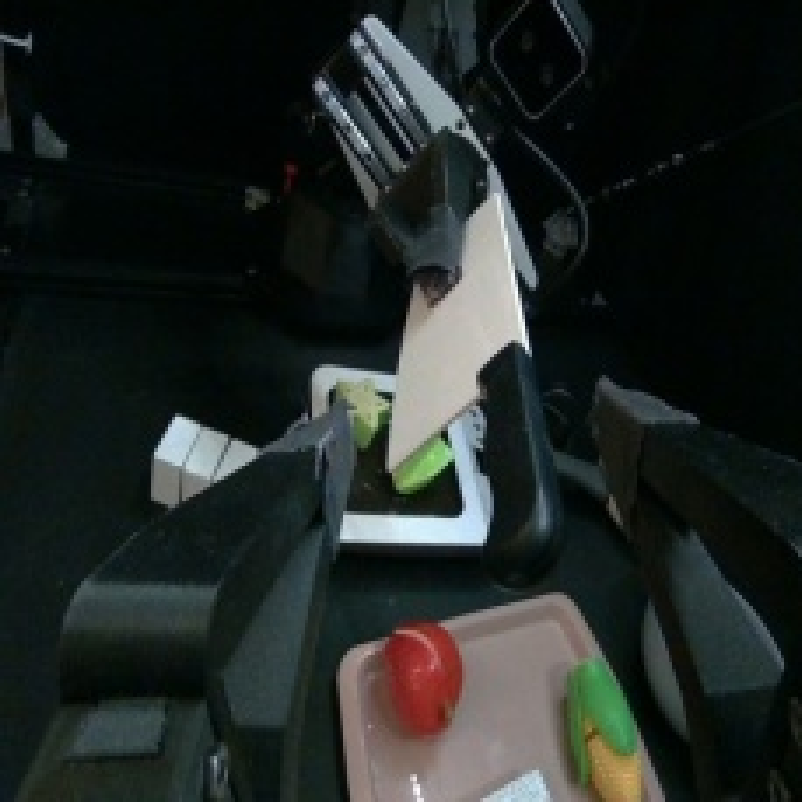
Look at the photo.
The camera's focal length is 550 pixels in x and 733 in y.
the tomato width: 47 millimetres
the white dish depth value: 423 millimetres
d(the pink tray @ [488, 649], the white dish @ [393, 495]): 112 millimetres
